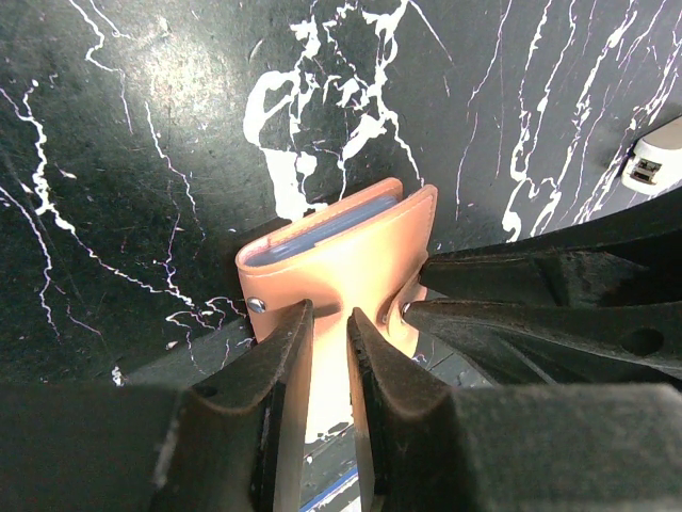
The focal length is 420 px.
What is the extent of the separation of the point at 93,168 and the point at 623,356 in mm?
141

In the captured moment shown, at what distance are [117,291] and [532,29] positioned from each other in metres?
0.178

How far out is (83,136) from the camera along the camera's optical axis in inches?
3.55

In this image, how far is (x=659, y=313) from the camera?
0.357 ft

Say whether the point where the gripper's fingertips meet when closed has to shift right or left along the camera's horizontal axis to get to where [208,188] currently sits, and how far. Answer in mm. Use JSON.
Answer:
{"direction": "left", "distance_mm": 33}

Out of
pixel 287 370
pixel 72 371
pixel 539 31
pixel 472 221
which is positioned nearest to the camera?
pixel 287 370

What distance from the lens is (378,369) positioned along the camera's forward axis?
8.7cm

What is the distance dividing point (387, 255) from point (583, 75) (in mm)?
149

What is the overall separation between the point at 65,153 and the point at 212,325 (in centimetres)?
7.3

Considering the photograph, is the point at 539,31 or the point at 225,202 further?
the point at 539,31

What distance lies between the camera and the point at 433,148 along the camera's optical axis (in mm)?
166

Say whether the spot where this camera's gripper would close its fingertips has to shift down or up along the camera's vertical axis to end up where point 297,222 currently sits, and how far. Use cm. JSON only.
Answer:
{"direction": "up", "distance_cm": 3.1}

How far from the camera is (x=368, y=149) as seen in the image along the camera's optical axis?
0.144 metres

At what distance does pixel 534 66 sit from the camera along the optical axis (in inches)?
7.03

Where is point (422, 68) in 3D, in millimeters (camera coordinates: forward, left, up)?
(140, -30, 64)

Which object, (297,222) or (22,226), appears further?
(297,222)

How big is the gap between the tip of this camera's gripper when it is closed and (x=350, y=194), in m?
0.043

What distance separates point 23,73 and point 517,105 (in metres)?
0.181

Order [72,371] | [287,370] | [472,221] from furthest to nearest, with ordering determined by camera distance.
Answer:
[472,221] → [72,371] → [287,370]

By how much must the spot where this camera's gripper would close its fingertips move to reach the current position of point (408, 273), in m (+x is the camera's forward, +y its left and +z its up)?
(0.021, -0.032, 0.013)

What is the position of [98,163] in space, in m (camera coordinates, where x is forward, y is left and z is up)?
(0.095, 0.054, 0.022)

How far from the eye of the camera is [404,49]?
131 mm

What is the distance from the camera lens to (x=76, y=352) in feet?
0.384

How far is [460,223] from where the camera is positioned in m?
0.211

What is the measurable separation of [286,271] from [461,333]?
7.0 cm

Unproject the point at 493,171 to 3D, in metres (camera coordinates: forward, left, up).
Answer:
(0.203, -0.078, 0.043)

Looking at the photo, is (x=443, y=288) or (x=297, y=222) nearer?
(x=297, y=222)
